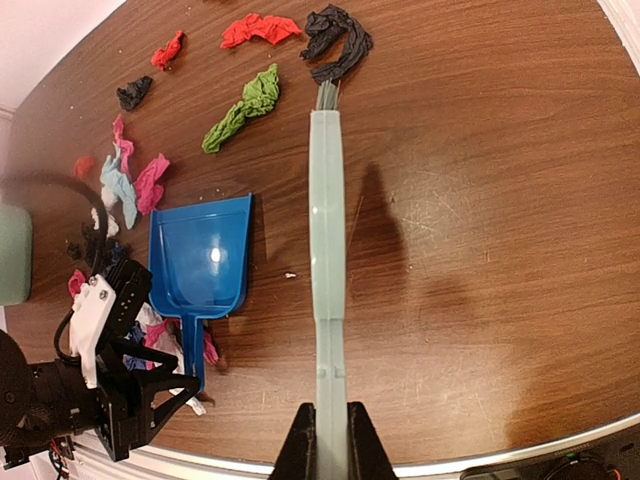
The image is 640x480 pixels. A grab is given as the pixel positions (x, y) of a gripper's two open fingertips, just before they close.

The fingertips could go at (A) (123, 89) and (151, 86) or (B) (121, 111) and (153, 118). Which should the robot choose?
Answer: A

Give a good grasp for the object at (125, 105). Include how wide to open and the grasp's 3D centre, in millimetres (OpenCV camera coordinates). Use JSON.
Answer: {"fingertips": [[128, 80], [144, 105]], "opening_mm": 71, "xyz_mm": [-250, -192, 373]}

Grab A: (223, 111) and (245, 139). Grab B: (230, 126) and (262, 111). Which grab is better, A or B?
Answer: A

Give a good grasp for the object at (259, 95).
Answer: [[235, 99], [256, 129]]

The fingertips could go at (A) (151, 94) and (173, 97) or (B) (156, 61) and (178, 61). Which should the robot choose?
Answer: B

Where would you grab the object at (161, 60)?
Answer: [[163, 45], [174, 65]]

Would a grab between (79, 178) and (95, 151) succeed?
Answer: Yes

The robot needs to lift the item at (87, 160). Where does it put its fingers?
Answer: [[83, 190], [92, 145]]

